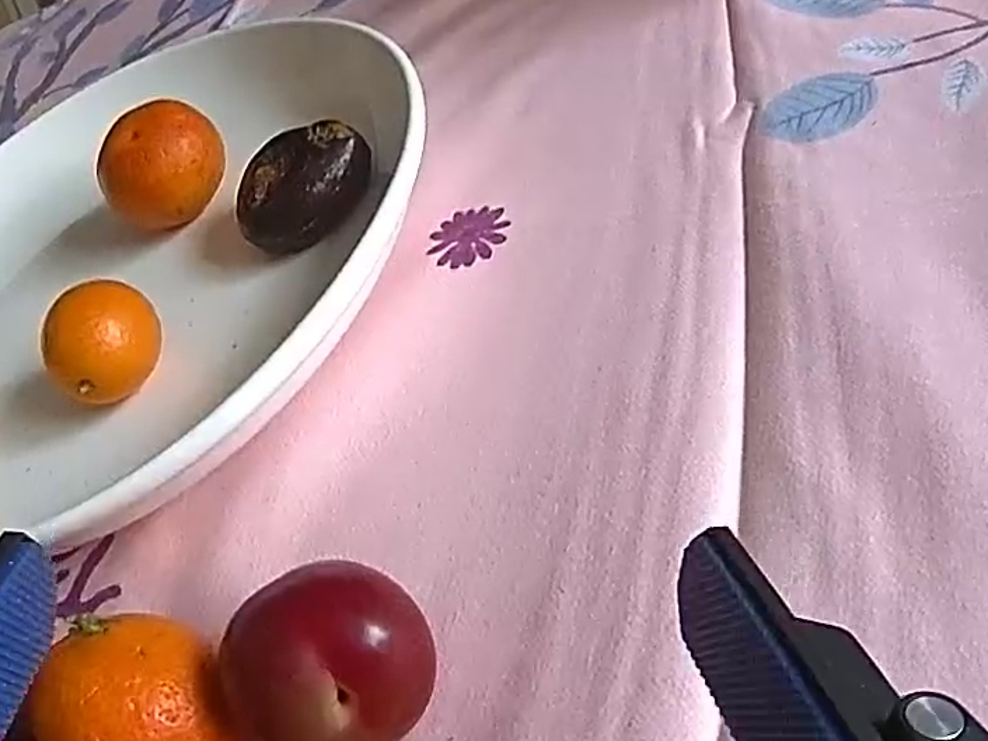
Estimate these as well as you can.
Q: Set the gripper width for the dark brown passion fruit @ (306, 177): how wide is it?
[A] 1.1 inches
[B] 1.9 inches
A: [B]
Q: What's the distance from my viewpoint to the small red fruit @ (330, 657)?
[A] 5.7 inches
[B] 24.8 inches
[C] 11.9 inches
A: [A]
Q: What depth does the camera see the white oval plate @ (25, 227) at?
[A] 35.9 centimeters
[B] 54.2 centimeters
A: [A]
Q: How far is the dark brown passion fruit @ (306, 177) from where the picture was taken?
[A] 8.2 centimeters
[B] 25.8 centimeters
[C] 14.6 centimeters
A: [B]
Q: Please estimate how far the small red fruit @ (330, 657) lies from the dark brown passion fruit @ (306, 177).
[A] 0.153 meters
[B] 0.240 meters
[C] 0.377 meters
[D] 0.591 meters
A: [A]
